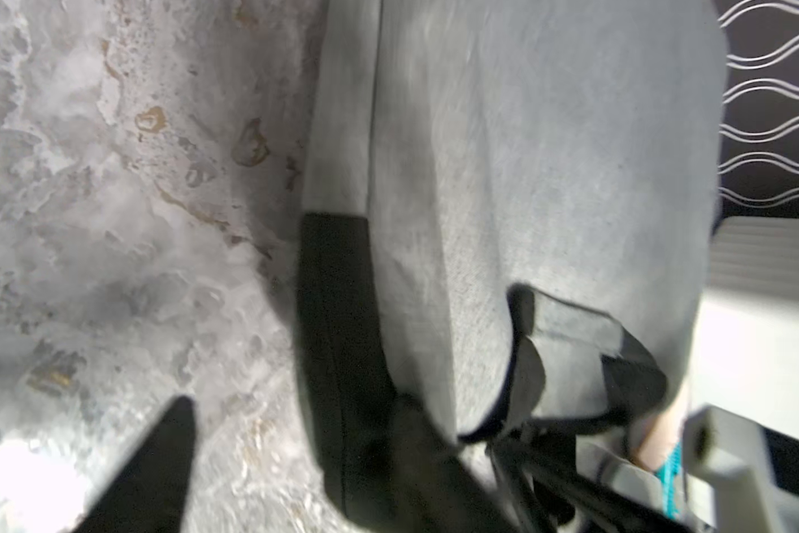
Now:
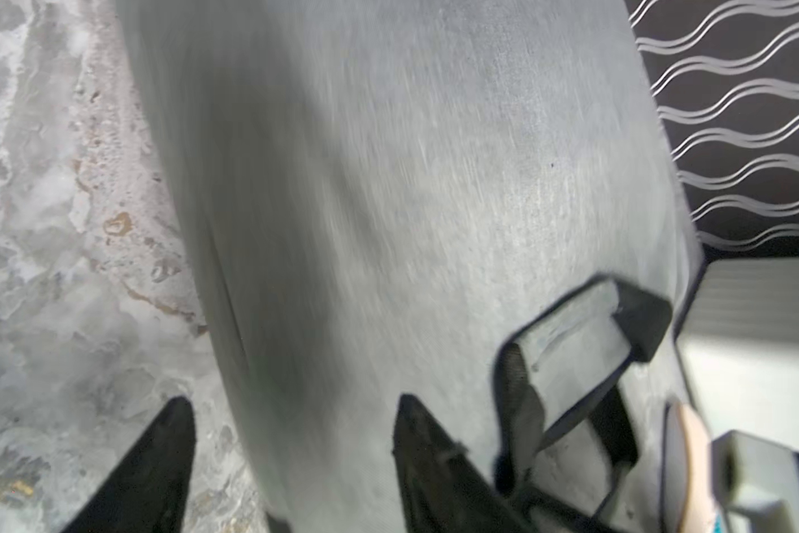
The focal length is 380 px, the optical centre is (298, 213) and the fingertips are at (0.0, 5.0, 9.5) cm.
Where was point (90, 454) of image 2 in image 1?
[124, 352]
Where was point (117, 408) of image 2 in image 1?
[151, 311]
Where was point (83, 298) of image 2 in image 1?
[115, 196]
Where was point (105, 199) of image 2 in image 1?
[136, 90]
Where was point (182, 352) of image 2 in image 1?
[216, 262]
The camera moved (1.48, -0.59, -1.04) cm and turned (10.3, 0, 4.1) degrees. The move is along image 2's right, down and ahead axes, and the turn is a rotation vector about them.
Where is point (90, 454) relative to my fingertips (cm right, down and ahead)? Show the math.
In image 1: (124, 352)
Lens distortion: small
Without the rotation = (124, 352) rotated by (-10.3, 0, -4.1) degrees = (122, 450)
Shift in x = 122 − 90 = 32 px
Pixels from centre = 122 − 298 = -176 px
Depth = (focal length × move right − pixels from centre × move ahead) ÷ shift = (380 × 1.48 − (-176) × (-1.04)) ÷ 32 = (562.4 − 183.04) ÷ 32 = 379.36 ÷ 32 = 11.9 cm
Right of the camera ≈ -6.6 cm
Down from the camera ≈ 7.1 cm
Offset = (right, down, depth) − fingertips = (-6.6, 7.1, 11.9) − (0.0, 5.0, 9.5) = (-6.6, 2.1, 2.4) cm
Between the fingers? no
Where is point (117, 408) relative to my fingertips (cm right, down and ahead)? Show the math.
In image 1: (151, 311)
Lens distortion: small
Without the rotation = (151, 311) rotated by (-10.3, 0, -4.1) degrees = (151, 400)
Shift in x = 151 − 117 = 34 px
Pixels from centre = 151 − 298 = -147 px
Depth = (focal length × move right − pixels from centre × move ahead) ÷ shift = (380 × 1.48 − (-147) × (-1.04)) ÷ 34 = (562.4 − 152.88) ÷ 34 = 409.52 ÷ 34 = 12.0 cm
Right of the camera ≈ -5.7 cm
Down from the camera ≈ 5.8 cm
Offset = (right, down, depth) − fingertips = (-5.7, 5.8, 12.0) − (0.0, 5.0, 9.5) = (-5.7, 0.8, 2.5) cm
Between the fingers? no
